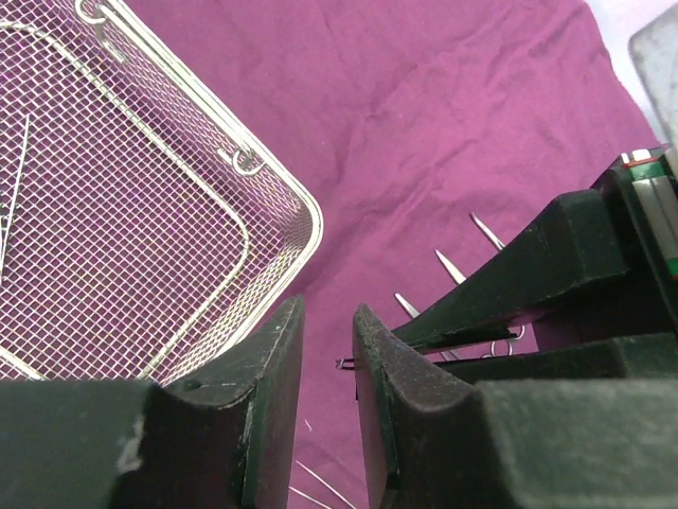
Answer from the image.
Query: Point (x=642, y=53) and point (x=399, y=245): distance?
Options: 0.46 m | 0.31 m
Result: 0.31 m
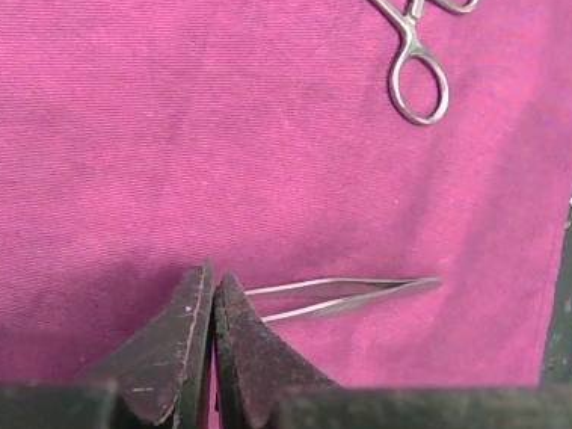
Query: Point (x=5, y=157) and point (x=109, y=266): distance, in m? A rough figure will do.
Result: 0.04 m.
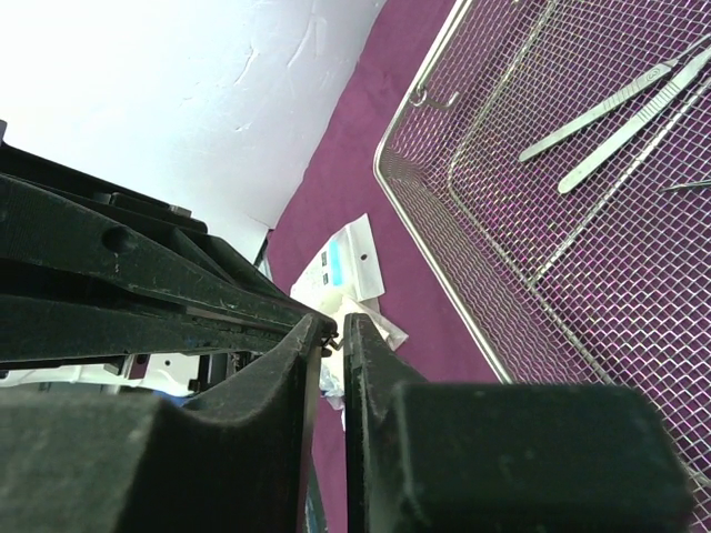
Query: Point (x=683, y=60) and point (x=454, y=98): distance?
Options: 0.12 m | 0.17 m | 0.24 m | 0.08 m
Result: 0.17 m
